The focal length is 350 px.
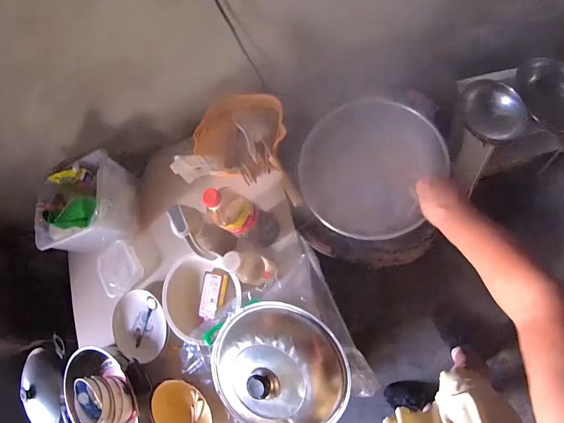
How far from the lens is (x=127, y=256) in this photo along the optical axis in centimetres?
91.9

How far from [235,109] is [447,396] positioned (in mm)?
847

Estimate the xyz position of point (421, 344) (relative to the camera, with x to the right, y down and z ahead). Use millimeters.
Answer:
(484, 454, 1092)

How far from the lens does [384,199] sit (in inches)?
31.11

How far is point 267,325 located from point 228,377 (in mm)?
147

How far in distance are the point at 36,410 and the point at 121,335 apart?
2.062 ft

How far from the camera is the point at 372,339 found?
1.205m

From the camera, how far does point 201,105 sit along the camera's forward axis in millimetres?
899

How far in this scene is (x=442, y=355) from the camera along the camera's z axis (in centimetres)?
102.8

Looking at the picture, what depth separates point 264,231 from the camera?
792mm

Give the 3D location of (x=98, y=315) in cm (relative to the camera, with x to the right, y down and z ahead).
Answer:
(-55.7, 29.9, 92.6)

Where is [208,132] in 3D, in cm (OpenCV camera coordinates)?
(-18.3, -19.8, 85.7)

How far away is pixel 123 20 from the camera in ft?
2.308

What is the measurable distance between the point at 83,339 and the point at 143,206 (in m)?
0.486

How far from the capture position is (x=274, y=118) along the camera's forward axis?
32.05 inches

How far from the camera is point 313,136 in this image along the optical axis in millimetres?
819

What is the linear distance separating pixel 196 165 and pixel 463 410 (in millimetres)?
784
